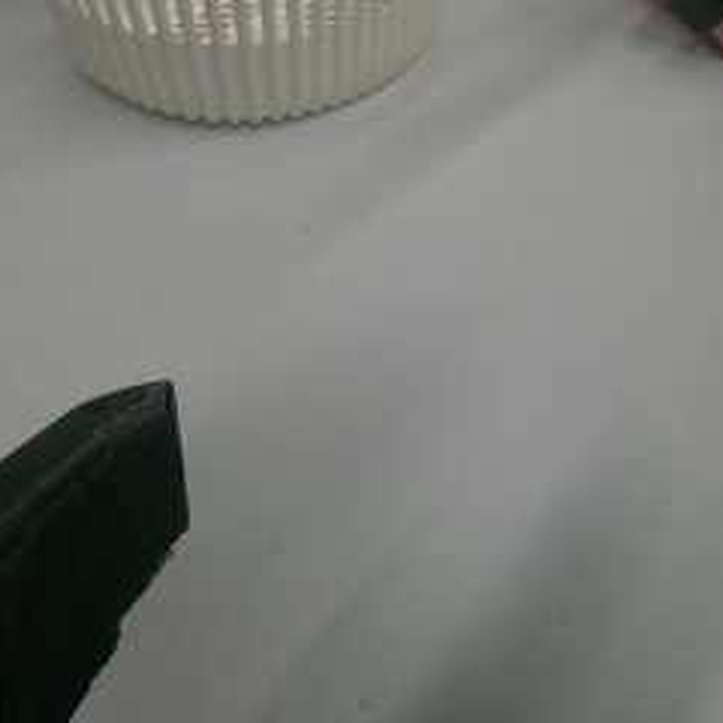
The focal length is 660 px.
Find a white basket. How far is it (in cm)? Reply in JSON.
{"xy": [281, 58], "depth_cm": 20.9}
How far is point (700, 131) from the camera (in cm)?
26.1
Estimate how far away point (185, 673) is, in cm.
12.9
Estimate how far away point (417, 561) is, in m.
0.146
